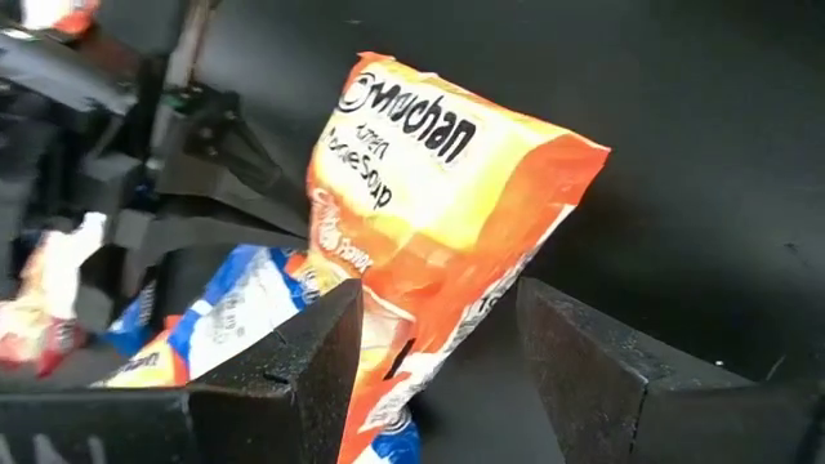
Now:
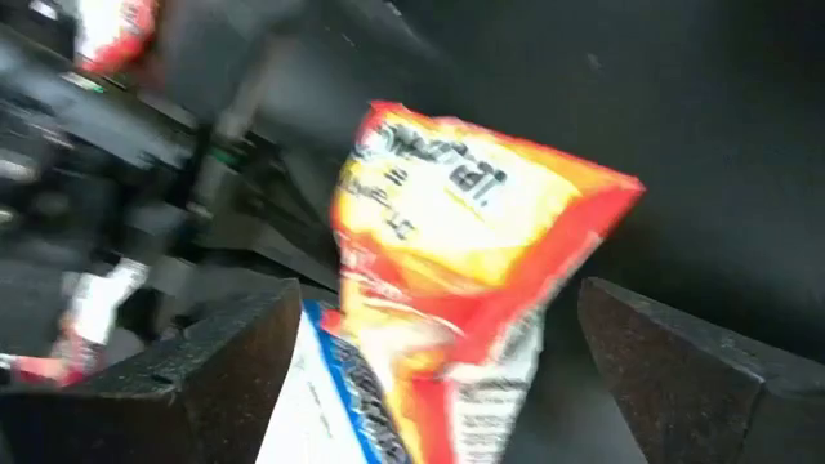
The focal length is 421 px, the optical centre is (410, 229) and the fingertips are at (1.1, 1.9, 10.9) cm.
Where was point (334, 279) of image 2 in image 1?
[302, 227]
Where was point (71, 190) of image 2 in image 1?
[12, 133]
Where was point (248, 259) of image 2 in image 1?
[207, 207]
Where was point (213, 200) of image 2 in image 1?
[164, 145]
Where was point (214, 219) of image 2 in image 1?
[168, 166]
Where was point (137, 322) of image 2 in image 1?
[100, 278]
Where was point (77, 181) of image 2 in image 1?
[18, 124]
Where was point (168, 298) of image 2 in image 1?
[133, 248]
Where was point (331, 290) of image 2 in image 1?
[297, 236]
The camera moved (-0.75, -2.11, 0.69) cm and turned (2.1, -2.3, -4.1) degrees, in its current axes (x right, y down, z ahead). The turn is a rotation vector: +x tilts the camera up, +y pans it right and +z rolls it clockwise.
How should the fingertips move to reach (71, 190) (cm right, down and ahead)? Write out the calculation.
Match in image 1: (12, 133)
Lens distortion: small
With the camera's turn undone = (12, 133) rotated by (-2.1, 2.3, 4.1) degrees = (53, 126)
Disparity in y = 126 - 190 = -64 px
Pixels from centre = 126 - 229 = -103 px
Depth = (focal length * move down - pixels from centre * move ahead) / disparity = (421 * (-2.11) - (-103) * 0.69) / (-64) = (-888.31 - (-71.07)) / (-64) = -817.24 / (-64) = 12.8 cm
Right of the camera: about -10.5 cm
Down from the camera: about -1.2 cm
Offset = (right, down, depth) - fingertips = (-10.5, -1.2, 12.8) - (1.1, 1.9, 10.9) = (-11.6, -3.1, 1.9) cm
Between the fingers? no
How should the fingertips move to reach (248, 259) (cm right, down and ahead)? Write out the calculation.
Match in image 1: (207, 207)
Lens distortion: small
With the camera's turn undone = (207, 207) rotated by (-2.1, 2.3, 4.1) degrees = (229, 209)
Disparity in y = 209 - 259 = -50 px
Pixels from centre = 209 - 229 = -20 px
Depth = (focal length * move down - pixels from centre * move ahead) / disparity = (421 * (-2.11) - (-20) * 0.69) / (-50) = (-888.31 - (-13.8)) / (-50) = -874.51 / (-50) = 17.5 cm
Right of the camera = (x - centre x) * depth / focal length = (248 - 410) * 17.5 / 421 = -6.7 cm
Down from the camera = (y - centre y) * depth / focal length = (259 - 229) * 17.5 / 421 = 1.2 cm
Offset = (right, down, depth) - fingertips = (-6.7, 1.2, 17.5) - (1.1, 1.9, 10.9) = (-7.8, -0.7, 6.6) cm
Between the fingers? no
